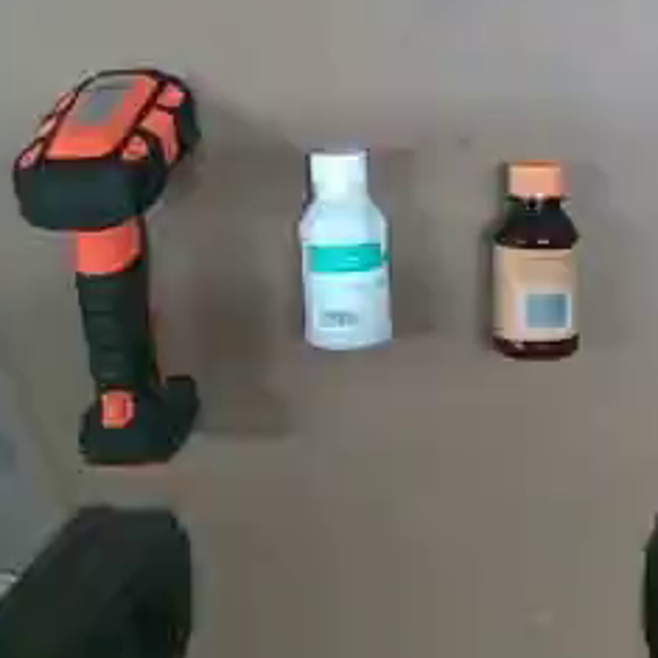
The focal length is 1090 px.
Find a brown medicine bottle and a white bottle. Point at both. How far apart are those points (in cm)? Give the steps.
Brown medicine bottle: pixel (533, 236), depth ≈ 54.7 cm
White bottle: pixel (343, 225), depth ≈ 54.6 cm
Offset across the image ≈ 9.6 cm
Depth offset = 54.7 − 54.6 = 0.1 cm
Distance = √(offset across the image² + depth offset²) = √(9.6² + 0.1²) = 9.6 cm
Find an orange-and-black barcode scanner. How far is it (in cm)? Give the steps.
Position in the image: (105, 152)
Opposite edges: (106, 74), (106, 463)
Apparent size = 463 − 74 = 389 px
True size ≈ 19.5 cm
Depth = focal length × true size ÷ apparent size = 1090 × 19.5 ÷ 389 = 54.6 cm
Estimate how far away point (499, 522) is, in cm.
61.2
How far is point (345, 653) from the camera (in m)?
0.628
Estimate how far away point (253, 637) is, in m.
0.628
